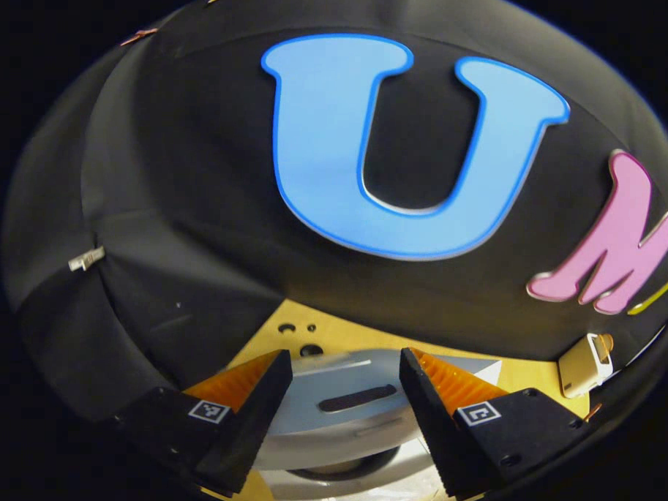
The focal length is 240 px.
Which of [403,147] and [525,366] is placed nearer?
[403,147]

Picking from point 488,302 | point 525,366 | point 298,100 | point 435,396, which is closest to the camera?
point 435,396

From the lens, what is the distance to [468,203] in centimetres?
24.0

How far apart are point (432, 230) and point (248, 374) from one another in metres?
0.27

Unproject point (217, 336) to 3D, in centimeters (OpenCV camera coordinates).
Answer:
(-37.9, 30.7, 64.2)

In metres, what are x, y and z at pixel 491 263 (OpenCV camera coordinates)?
(0.227, 0.020, 0.284)

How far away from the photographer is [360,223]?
0.31m

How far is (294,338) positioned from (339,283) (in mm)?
233

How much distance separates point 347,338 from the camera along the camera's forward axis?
544 mm

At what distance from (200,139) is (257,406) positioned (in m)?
0.40

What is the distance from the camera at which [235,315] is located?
637 mm

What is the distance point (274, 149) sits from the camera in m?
0.27

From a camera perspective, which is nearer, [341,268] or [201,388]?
[201,388]

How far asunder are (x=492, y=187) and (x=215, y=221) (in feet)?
1.47

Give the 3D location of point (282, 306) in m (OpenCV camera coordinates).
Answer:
(-0.145, 0.178, 0.629)

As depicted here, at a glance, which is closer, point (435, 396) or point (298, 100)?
point (435, 396)

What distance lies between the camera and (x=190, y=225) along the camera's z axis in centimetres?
43.2

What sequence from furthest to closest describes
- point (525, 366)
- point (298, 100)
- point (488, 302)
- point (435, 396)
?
point (525, 366) → point (488, 302) → point (298, 100) → point (435, 396)

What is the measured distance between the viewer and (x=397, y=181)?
257mm

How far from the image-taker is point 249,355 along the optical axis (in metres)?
0.47

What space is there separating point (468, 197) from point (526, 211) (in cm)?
8.4

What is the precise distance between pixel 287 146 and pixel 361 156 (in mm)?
95

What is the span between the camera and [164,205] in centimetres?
41.4
